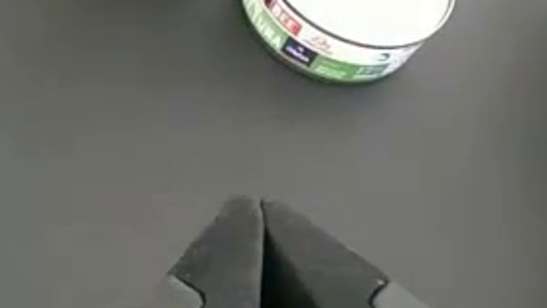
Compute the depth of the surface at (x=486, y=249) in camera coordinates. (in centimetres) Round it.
25 centimetres, roughly.
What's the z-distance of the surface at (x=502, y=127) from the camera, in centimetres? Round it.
28 centimetres.
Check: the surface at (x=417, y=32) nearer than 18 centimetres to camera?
Nope.
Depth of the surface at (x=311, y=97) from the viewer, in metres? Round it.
Its depth is about 0.26 metres.
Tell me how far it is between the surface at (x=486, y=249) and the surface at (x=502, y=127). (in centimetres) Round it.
Around 6 centimetres, point to point.
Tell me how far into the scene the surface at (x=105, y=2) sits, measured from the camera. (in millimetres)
Approximately 248 millimetres.
